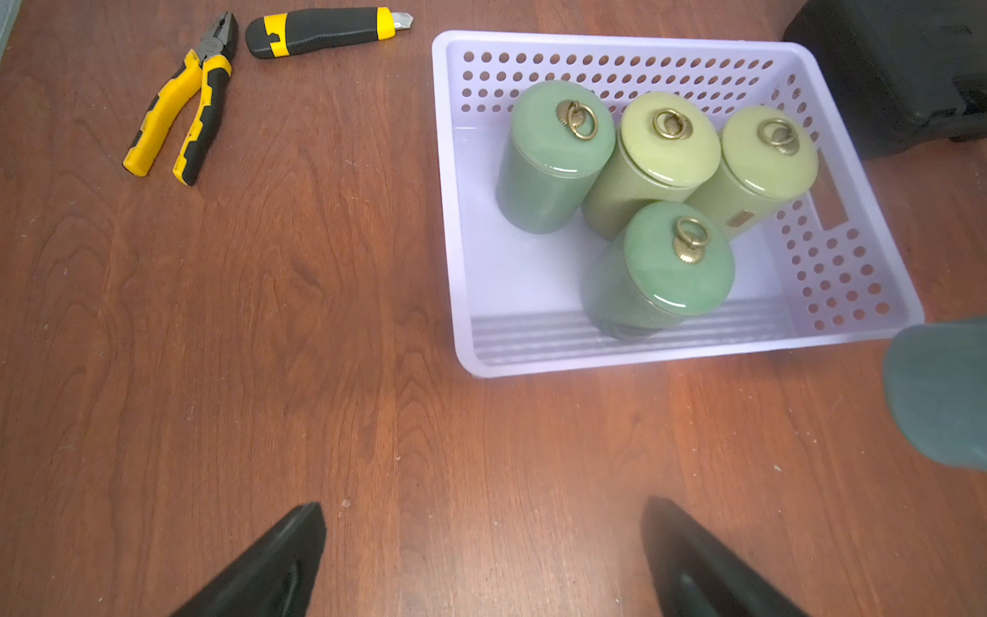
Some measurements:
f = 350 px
Prompt: width of the green canister at <563, 133>?
Response: It measures about 7.2 centimetres.

Prompt: I'm wondering how far the basket at <824, 288> is from the tea canister at <666, 152>.
Response: My estimate is 19.7 centimetres.

Prompt: Which is closer: the basket, the green canister at <563, 133>?
Response: The green canister is the nearer one.

Prompt: How far away from the viewer does the tea canister at <666, 152> sit?
Response: 25.1 centimetres, roughly.

